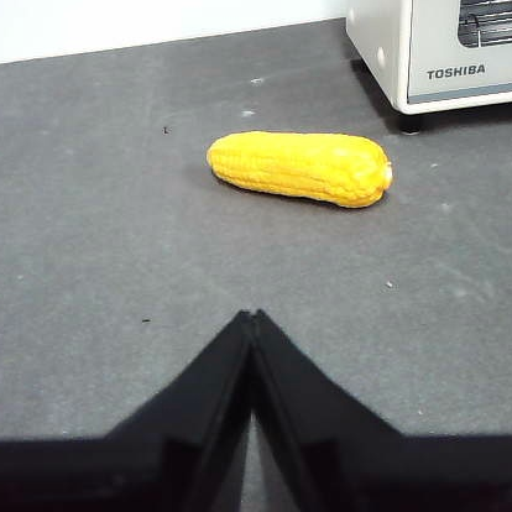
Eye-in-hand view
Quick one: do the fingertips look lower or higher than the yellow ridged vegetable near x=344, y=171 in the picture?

lower

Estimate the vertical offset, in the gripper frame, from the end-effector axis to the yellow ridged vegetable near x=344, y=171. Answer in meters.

0.025m down

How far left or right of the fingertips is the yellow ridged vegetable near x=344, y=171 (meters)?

0.058m right

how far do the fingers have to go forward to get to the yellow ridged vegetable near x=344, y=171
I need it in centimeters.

23.2cm

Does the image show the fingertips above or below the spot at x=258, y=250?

below

